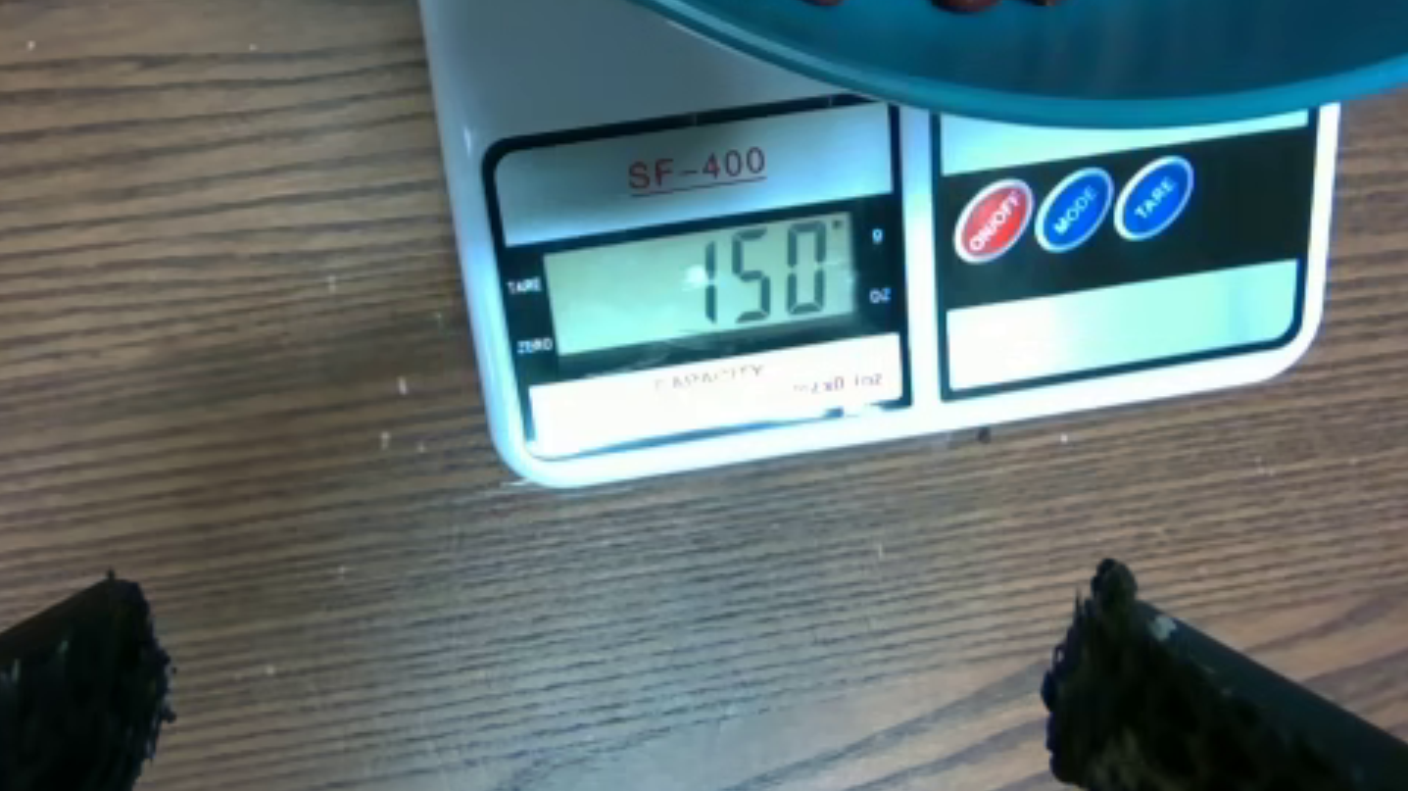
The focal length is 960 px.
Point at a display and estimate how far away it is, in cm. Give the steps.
Position in the image: (753, 274)
Opposite edges: (550, 305), (849, 263)
Span in the image = √((849 - 550)² + (305 - 263)²) = 302 px
Actual span ≈ 5.1 cm
Distance from the camera = focal length × actual span / span in the image = 960 × 5.1 / 302 = 16.2 cm
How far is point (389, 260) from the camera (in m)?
0.17
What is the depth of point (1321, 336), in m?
0.19
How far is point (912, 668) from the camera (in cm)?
19.4
